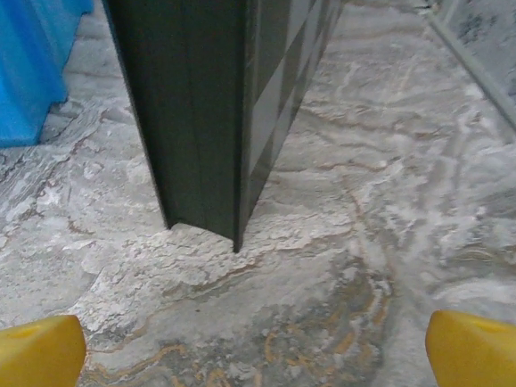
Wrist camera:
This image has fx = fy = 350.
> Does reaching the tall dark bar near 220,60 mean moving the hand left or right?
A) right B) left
B
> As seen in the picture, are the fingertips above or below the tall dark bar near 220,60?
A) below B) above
A
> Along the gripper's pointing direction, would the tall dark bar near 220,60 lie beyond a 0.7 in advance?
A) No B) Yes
B
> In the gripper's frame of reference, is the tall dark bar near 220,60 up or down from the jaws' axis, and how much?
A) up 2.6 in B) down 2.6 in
A
